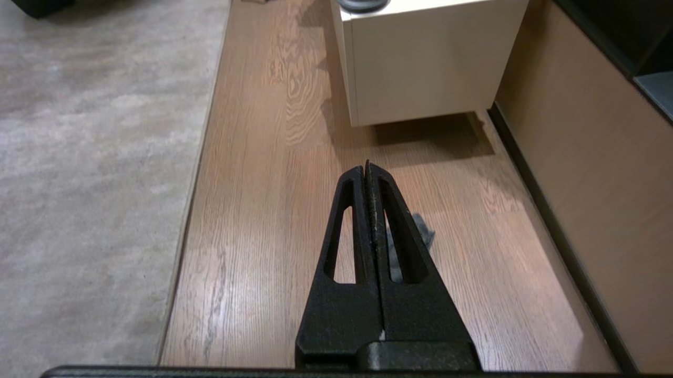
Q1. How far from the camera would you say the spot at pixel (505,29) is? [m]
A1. The depth is 0.722 meters.

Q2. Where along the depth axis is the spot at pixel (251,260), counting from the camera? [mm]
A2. About 826 millimeters.

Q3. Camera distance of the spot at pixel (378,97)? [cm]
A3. Estimated at 83.4 centimeters.

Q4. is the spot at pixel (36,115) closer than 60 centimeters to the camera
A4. no

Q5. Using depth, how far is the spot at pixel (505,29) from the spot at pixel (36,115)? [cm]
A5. That's roughly 154.6 centimeters.

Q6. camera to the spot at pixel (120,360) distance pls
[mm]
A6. Looks like 702 millimeters.

